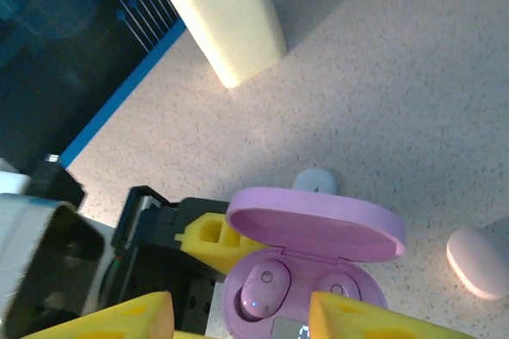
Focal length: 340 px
Seen from the camera, the small white disc at (314,181) lies at a depth of 37.4 cm.
From the hand's current position, the white pebble case at (479,263) is to the right.
The sideways correction needed to align the end effector with the small white disc at (314,181) is 8.5 cm to the right.
The range from the camera to the white pebble case at (479,263) is 26.7 cm.
